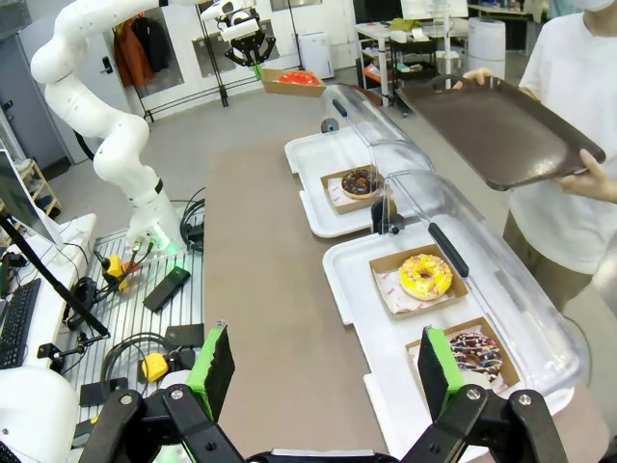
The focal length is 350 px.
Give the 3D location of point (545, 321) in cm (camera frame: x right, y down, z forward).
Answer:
(27.9, 9.7, 34.0)

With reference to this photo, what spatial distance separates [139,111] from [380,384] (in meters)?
4.323

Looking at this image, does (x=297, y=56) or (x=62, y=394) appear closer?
(x=62, y=394)

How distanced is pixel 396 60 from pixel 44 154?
4248mm

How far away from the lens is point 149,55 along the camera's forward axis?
336.2 cm

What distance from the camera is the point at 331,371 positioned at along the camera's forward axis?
20.85 inches

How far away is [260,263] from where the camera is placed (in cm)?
73.0

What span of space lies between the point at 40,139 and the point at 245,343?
14.720 ft

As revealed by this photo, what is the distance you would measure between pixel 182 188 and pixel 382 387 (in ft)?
7.996

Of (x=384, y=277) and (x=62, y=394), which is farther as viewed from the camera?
(x=384, y=277)

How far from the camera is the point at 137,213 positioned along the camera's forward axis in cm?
97.7

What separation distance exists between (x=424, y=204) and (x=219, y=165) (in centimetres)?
75.9

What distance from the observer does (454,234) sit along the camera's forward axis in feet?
1.442

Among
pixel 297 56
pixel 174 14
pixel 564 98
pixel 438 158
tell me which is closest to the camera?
pixel 564 98

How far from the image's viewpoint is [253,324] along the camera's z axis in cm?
62.2

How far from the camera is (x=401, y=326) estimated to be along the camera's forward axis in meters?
0.559

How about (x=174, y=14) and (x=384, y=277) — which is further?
(x=174, y=14)

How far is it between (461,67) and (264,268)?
10.833 ft

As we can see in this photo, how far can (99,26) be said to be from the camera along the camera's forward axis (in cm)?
61.1

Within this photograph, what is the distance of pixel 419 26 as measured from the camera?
2.629 meters

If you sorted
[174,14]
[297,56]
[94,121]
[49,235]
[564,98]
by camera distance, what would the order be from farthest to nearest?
1. [297,56]
2. [174,14]
3. [49,235]
4. [94,121]
5. [564,98]

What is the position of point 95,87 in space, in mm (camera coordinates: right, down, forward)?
(-2331, -1660, 3081)

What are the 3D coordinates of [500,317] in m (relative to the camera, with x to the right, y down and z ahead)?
(0.213, 0.087, 0.344)
